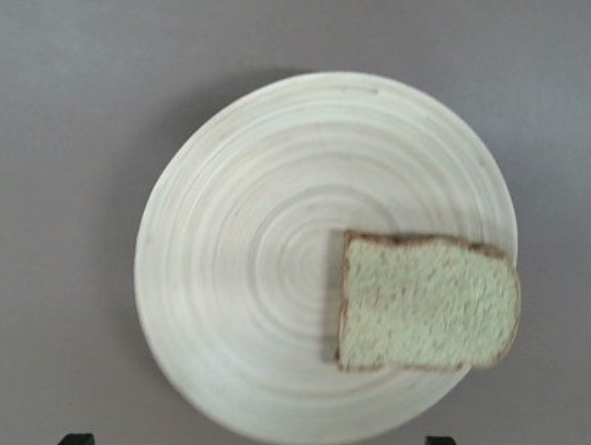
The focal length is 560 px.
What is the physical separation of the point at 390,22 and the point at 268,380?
0.991 ft

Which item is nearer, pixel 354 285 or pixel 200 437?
pixel 354 285

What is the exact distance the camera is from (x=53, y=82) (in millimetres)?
399

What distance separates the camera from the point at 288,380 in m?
0.467

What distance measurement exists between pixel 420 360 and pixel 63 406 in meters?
0.300

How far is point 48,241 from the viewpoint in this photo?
0.423 metres

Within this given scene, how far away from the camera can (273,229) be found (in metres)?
0.444

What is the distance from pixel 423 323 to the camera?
45.1cm

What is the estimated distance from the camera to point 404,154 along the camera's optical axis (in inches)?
17.06

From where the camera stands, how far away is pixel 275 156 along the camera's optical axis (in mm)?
419

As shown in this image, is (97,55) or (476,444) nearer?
(97,55)

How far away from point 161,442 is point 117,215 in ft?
0.681

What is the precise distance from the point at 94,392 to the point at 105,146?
205mm

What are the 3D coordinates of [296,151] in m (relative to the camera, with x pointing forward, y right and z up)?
(0.422, 0.001, 0.052)

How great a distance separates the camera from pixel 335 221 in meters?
0.451

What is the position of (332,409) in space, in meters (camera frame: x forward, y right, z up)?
(0.474, 0.032, -0.162)

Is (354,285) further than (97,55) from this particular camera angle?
Yes

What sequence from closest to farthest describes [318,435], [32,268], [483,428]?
1. [32,268]
2. [318,435]
3. [483,428]

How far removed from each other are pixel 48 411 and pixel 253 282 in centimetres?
20.4

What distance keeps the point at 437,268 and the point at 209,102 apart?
21.9cm

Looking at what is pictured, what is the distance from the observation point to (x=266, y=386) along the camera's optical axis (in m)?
0.462

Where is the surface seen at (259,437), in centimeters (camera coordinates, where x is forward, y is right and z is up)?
(45.2, -3.0, -17.8)

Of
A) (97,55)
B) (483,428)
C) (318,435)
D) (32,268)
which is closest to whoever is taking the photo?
(97,55)
